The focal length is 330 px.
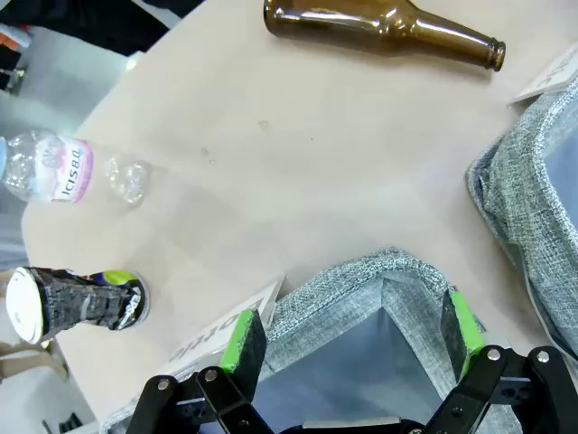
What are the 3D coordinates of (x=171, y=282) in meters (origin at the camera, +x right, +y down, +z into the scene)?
(-0.108, 0.055, 0.281)

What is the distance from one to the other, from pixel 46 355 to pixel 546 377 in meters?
2.140

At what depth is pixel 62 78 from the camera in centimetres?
174.9

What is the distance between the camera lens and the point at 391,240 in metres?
0.232

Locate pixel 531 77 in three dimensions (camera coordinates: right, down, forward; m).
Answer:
(0.208, -0.124, 0.206)

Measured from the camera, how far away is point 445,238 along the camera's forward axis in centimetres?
22.1

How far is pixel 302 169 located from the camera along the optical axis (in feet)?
0.840

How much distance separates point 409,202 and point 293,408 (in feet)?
0.607

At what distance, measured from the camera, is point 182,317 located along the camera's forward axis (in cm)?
27.5

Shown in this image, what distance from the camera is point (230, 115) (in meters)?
0.279

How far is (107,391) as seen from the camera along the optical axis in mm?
298

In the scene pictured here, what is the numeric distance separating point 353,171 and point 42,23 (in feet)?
4.173

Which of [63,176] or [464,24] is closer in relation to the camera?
[63,176]

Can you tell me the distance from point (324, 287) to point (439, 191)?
0.394 feet

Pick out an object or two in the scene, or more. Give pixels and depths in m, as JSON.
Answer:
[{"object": "grey-black patterned can", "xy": [77, 303], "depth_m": 0.208}, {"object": "Bottle basket", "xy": [361, 276], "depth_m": 0.164}]

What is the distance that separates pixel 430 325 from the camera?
20.7 cm

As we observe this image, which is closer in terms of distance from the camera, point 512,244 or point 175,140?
point 512,244
